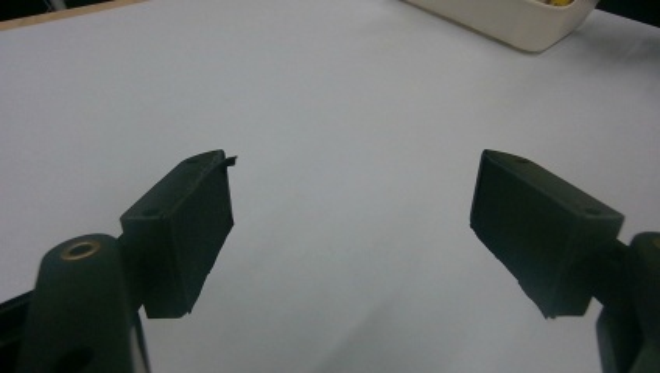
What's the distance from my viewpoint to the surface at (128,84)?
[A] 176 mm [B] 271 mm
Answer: B
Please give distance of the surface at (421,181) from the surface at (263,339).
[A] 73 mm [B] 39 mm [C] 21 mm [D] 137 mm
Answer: D
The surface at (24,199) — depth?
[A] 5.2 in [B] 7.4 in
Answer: B
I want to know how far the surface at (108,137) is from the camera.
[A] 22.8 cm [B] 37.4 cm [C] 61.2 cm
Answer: A
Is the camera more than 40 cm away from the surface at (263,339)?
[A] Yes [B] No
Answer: B
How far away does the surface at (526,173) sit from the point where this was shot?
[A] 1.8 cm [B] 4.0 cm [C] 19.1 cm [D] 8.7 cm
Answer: D
